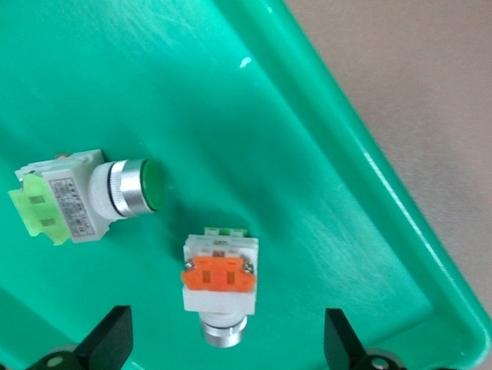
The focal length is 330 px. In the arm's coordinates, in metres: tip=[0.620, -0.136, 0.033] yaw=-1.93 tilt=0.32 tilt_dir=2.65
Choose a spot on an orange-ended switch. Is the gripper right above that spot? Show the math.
Orange-ended switch: at (219, 274)
Spot straight below the gripper: (230, 316)
Offset right in the image ≈ -0.004 m
Offset up in the image ≈ 0.026 m
Image right, in the arm's axes = (cos(yaw), sin(yaw)) = (cos(-1.93), sin(-1.93)) = (-0.352, -0.936)
Image up, in the arm's axes = (-sin(yaw), cos(yaw)) = (0.936, -0.352)
Move = offset right · image right + offset up · image up = -0.004 · (-0.352, -0.936) + 0.026 · (0.936, -0.352) = (0.026, -0.005) m
Goal = tip + move = (0.620, -0.136) + (0.026, -0.005) = (0.646, -0.141) m
Length of the move = √(0.026² + (-0.005)²) = 0.026 m
Lined up (within 0.02 m)? 0.026 ≥ 0.02, so no
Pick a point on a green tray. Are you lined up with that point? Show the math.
Green tray: at (211, 86)
Spot straight below the gripper: (230, 316)
Offset right in the image ≈ -0.005 m
Offset up in the image ≈ 0.111 m
Image right, in the arm's axes = (cos(yaw), sin(yaw)) = (cos(-1.93), sin(-1.93)) = (-0.352, -0.936)
Image up, in the arm's axes = (-sin(yaw), cos(yaw)) = (0.936, -0.352)
Move = offset right · image right + offset up · image up = -0.005 · (-0.352, -0.936) + 0.111 · (0.936, -0.352) = (0.106, -0.034) m
Goal = tip + move = (0.620, -0.136) + (0.106, -0.034) = (0.726, -0.170) m
Length of the move = √(0.106² + (-0.034)²) = 0.111 m
Lined up (within 0.02 m)? 0.111 ≥ 0.02, so no
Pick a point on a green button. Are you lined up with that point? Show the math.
Green button: at (153, 187)
Spot straight below the gripper: (230, 316)
Offset right in the image ≈ -0.034 m
Offset up in the image ≈ 0.067 m
Image right, in the arm's axes = (cos(yaw), sin(yaw)) = (cos(-1.93), sin(-1.93)) = (-0.352, -0.936)
Image up, in the arm's axes = (-sin(yaw), cos(yaw)) = (0.936, -0.352)
Move = offset right · image right + offset up · image up = -0.034 · (-0.352, -0.936) + 0.067 · (0.936, -0.352) = (0.075, 0.008) m
Goal = tip + move = (0.620, -0.136) + (0.075, 0.008) = (0.695, -0.128) m
Length of the move = √(0.075² + 0.008²) = 0.075 m
Lined up (within 0.02 m)? 0.075 ≥ 0.02, so no
